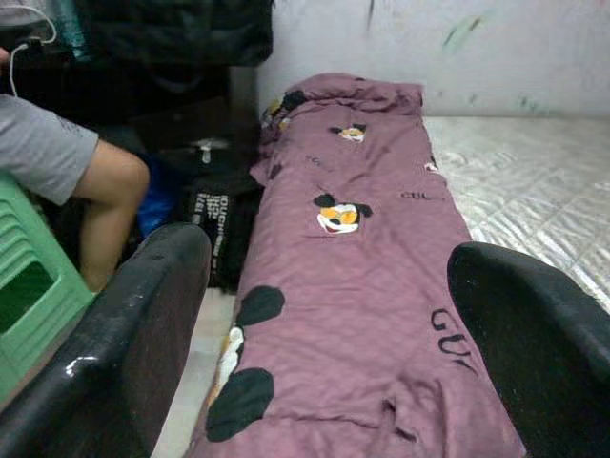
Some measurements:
Point (369,143) is further than point (375,268) by how much (cm)?
Taking point (375,268) as the reference, point (369,143) is farther away by 44.6cm.
How far away from the viewer does the blanket located at (362,249) sit (cm)?
The distance from the camera to the blanket located at (362,249) is 72.9cm.
Can you tell how far point (41,44) is from the camera (cm)?
Point (41,44) sits 106.8cm from the camera.
So which is further, point (303,86) or point (559,156)?
For point (303,86) versus point (559,156), the deeper object is point (303,86).
Looking at this photo, what's the depth of point (187,68) (cm)?
The distance between the lens and point (187,68) is 99.2cm.
